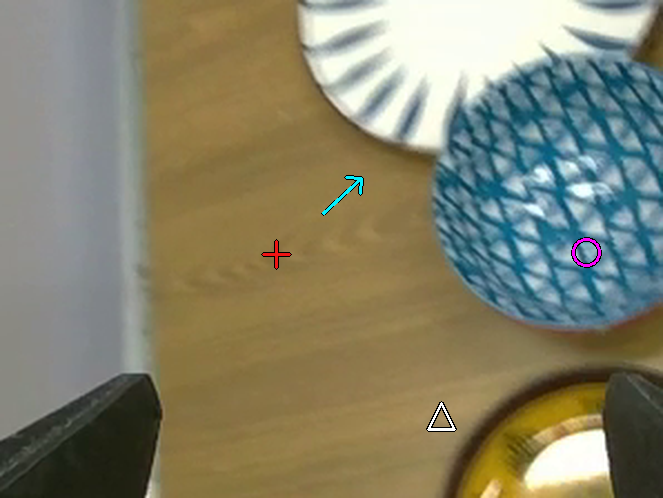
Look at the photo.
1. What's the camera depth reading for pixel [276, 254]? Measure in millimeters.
485 mm.
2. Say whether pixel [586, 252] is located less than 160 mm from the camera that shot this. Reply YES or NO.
NO.
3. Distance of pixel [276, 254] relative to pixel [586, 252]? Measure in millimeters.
175 mm.
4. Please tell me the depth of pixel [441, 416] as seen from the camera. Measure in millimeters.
419 mm.
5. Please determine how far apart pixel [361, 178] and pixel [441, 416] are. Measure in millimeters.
137 mm.
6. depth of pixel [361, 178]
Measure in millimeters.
475 mm.
